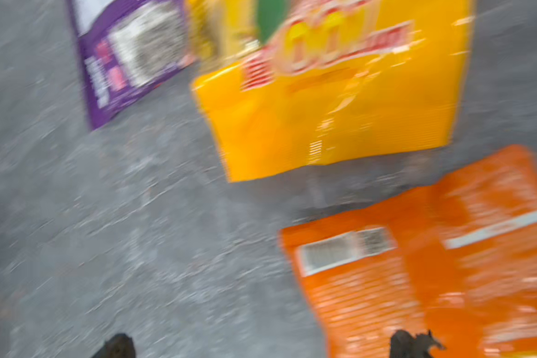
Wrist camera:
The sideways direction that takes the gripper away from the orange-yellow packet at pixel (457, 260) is left.
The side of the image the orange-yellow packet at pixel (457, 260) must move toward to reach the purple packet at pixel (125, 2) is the left.
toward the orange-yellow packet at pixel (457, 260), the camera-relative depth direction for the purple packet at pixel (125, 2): closer
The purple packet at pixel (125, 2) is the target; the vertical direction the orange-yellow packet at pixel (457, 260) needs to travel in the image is up.
